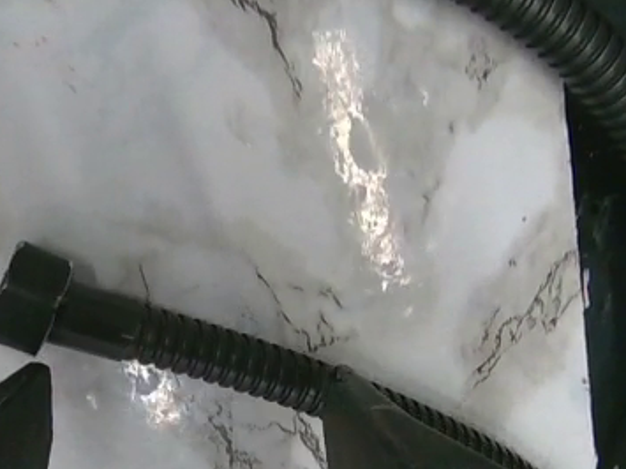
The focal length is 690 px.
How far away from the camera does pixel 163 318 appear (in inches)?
6.06

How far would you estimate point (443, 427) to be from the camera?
7.37 inches

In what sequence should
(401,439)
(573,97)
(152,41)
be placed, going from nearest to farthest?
1. (401,439)
2. (152,41)
3. (573,97)

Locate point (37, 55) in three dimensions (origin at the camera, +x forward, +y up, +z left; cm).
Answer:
(14.0, 3.7, 5.7)

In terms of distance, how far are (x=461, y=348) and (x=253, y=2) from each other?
0.10m

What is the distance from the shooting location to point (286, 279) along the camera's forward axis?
16.8cm

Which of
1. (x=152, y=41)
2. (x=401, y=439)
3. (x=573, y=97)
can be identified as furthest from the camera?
(x=573, y=97)

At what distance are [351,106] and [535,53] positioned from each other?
0.143ft

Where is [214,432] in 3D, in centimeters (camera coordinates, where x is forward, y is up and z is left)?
(17.5, -5.2, 2.6)

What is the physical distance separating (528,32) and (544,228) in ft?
0.16

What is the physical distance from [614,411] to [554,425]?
0.069 ft

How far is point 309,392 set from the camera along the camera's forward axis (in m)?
0.17

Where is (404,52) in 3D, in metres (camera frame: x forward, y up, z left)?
(0.159, 0.040, -0.019)

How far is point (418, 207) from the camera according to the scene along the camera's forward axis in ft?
0.56

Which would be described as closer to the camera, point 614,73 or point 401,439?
point 401,439

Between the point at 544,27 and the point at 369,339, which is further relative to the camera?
the point at 369,339

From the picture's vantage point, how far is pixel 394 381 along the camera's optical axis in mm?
183

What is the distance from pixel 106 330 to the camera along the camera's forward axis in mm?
146

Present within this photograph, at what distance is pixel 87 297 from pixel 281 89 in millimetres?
62

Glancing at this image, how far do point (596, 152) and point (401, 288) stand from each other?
57 millimetres

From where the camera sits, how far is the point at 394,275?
174 mm

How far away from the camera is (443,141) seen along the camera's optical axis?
167mm
